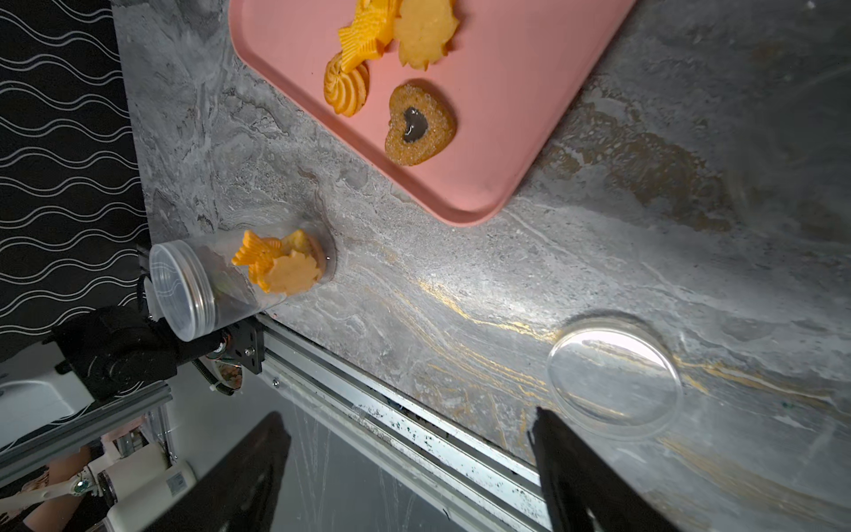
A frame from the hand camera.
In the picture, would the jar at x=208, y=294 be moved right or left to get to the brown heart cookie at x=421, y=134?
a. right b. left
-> a
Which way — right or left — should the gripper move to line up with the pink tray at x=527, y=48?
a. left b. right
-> b
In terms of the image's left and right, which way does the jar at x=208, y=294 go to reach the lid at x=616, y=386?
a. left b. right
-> b
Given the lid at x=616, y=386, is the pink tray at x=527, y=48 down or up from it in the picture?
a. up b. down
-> a
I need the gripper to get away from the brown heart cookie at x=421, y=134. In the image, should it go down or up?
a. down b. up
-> a
